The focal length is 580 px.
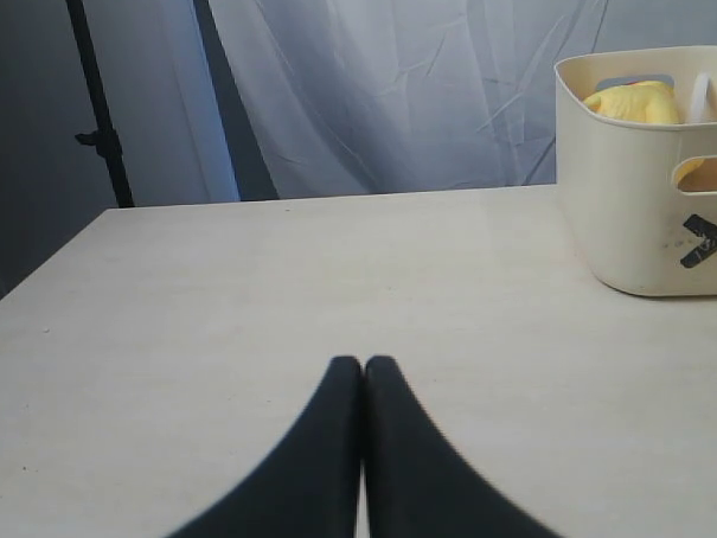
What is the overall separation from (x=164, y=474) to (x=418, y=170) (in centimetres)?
61.3

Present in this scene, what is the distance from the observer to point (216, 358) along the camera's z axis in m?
0.455

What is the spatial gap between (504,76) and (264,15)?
1.133 ft

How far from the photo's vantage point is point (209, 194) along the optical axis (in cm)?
105.3

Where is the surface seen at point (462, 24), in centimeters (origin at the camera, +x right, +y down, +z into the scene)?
(13.4, -31.4, 73.8)

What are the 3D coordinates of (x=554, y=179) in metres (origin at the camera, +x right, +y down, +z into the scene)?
(0.277, -0.127, 0.825)

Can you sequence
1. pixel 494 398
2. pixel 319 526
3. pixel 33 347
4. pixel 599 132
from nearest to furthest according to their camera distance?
pixel 319 526, pixel 494 398, pixel 599 132, pixel 33 347

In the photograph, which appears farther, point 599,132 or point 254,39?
point 254,39

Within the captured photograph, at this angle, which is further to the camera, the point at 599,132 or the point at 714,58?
the point at 714,58

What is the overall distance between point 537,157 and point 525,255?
1.062 ft

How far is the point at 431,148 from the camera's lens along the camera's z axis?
84.3cm

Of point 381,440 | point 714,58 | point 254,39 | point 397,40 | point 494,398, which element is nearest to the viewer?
point 381,440

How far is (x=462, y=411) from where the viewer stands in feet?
1.246

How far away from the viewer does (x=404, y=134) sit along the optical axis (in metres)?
0.845

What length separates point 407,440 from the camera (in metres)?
0.084

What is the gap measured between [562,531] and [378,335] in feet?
0.635

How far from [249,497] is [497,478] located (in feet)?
0.965

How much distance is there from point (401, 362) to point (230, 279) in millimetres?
210

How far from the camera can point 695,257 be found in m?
0.431

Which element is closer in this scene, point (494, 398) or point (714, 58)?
point (494, 398)

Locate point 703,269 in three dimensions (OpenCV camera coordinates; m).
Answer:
(0.255, 0.000, 0.436)

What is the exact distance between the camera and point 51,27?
0.863m

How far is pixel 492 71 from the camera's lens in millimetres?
760
